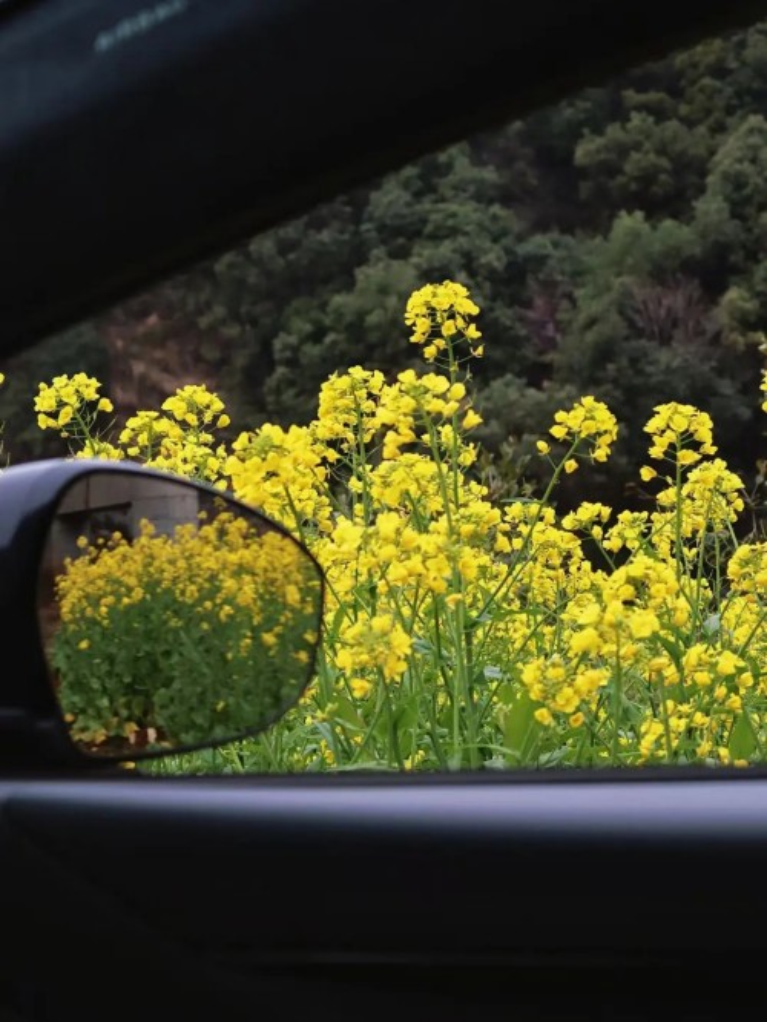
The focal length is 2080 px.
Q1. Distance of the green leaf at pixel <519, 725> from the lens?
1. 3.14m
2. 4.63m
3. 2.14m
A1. 3. 2.14m

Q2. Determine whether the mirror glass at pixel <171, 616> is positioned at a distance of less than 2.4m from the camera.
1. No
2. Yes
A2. 2. Yes

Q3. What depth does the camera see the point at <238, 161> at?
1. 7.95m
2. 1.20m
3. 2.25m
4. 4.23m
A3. 2. 1.20m

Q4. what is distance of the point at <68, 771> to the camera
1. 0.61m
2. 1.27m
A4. 2. 1.27m

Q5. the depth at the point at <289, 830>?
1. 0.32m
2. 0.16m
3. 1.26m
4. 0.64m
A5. 3. 1.26m

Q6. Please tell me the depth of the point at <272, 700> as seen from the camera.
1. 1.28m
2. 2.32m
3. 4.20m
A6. 1. 1.28m

